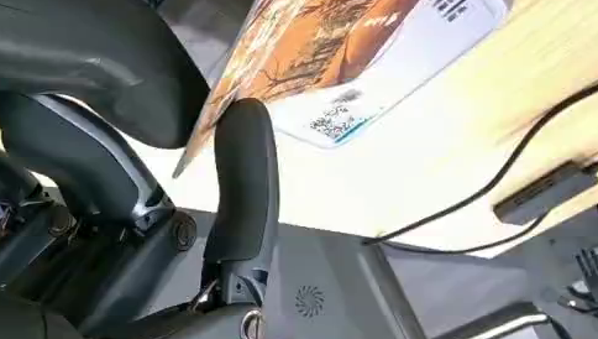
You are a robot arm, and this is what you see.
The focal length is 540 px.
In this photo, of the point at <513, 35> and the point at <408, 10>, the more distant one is the point at <513, 35>.
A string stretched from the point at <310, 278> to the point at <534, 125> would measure 1220 mm.
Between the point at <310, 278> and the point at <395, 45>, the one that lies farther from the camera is the point at <310, 278>.
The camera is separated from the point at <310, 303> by 1519 mm.
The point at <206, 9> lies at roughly 132 mm from the camera.
